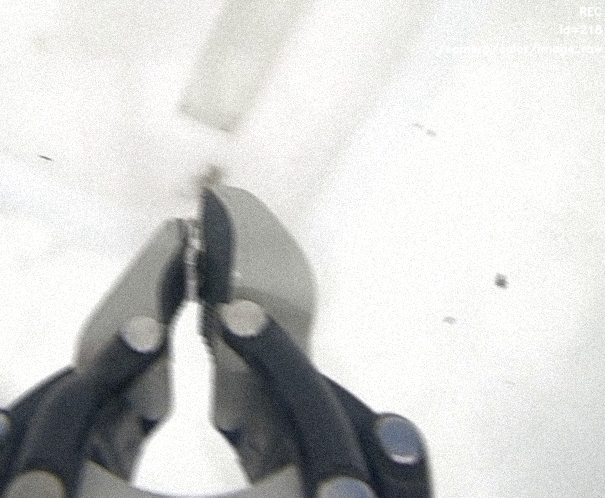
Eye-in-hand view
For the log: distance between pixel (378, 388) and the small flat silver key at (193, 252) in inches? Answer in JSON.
{"result_in": 7.1}
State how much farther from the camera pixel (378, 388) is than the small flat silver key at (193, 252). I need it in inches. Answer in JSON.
{"result_in": 5.7}
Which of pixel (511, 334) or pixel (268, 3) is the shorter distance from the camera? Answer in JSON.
{"result": "pixel (268, 3)"}
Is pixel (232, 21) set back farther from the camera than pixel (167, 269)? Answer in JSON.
{"result": true}
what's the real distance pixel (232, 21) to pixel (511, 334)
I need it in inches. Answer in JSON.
{"result_in": 8.6}
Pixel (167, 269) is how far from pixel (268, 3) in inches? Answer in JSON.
{"result_in": 4.1}
